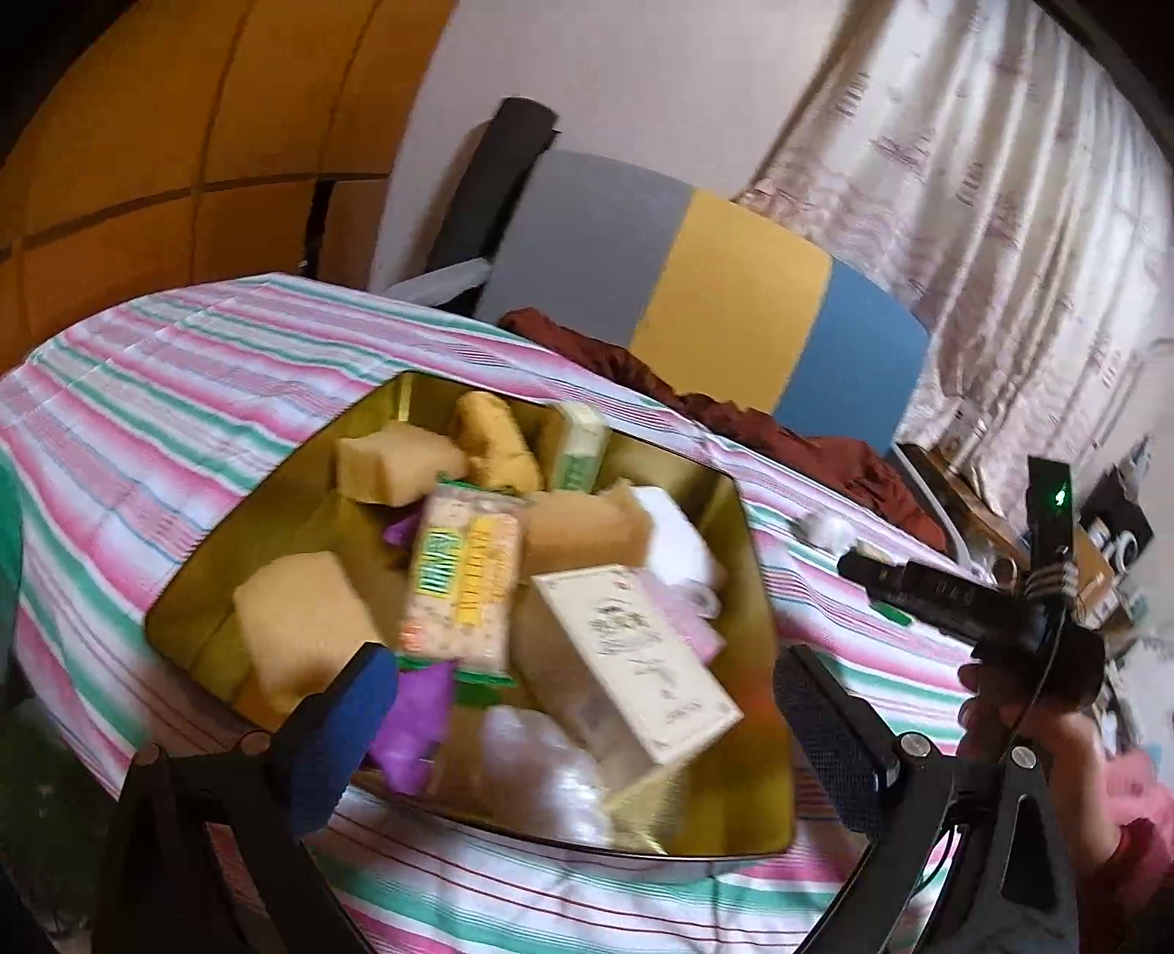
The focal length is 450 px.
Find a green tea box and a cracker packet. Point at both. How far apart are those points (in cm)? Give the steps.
Green tea box: at (578, 448), depth ≈ 28.8 cm
Cracker packet: at (461, 579), depth ≈ 20.6 cm
Difference in the image plane ≈ 9.1 cm
Depth difference = 28.8 - 20.6 = 8.2 cm
Total distance = sqrt(difference in the image plane^2 + depth difference^2) = sqrt(9.1^2 + 8.2^2) = 12.2 cm
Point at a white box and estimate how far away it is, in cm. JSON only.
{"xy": [637, 652], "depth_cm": 17.8}
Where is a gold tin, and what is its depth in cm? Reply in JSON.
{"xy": [243, 558], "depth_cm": 17.9}
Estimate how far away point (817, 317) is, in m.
0.905
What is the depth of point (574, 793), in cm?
14.0
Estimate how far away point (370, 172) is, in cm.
90.1
